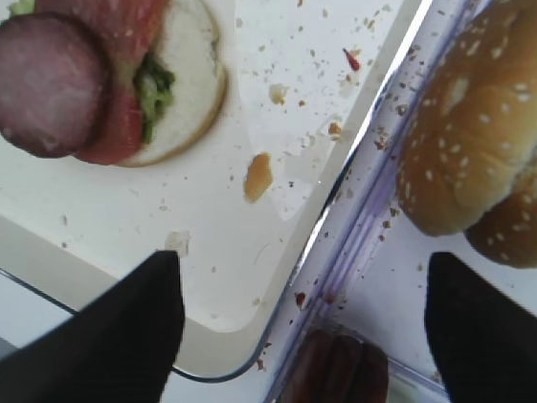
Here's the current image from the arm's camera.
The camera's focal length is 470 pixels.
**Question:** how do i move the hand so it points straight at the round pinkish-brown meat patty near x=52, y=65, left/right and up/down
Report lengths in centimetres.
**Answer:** 10 cm to the left, then 4 cm up.

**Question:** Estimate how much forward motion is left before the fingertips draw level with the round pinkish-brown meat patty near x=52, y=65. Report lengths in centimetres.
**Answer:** Approx. 9 cm.

